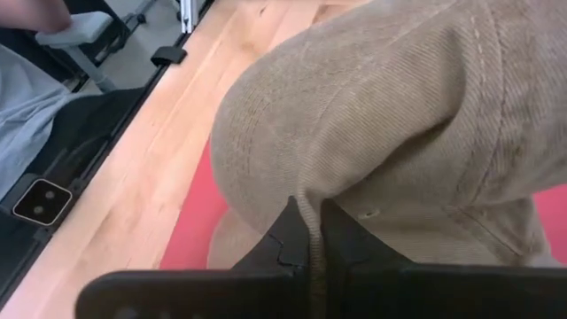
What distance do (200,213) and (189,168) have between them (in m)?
0.107

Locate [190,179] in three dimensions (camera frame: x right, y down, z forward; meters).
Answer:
(-0.100, 0.020, 0.317)

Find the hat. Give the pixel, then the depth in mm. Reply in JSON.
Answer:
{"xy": [399, 116], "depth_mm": 90}

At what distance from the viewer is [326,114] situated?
3.86 inches

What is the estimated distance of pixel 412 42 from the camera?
0.089m

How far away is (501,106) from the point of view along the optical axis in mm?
84

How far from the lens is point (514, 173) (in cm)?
9.3

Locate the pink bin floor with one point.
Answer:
(190, 213)

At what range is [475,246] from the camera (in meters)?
0.108

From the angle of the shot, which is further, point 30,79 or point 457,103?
point 30,79

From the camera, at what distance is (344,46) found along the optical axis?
0.104 meters

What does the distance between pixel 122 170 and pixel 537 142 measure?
0.381m

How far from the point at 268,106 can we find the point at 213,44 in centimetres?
36.3

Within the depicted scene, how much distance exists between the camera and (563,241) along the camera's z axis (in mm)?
176

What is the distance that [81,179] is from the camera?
1.161 ft

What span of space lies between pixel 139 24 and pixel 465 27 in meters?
2.494

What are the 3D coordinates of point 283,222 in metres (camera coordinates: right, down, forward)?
(0.001, 0.017, 0.081)

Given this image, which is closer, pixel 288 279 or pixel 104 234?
pixel 288 279

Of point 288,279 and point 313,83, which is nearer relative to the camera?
point 288,279
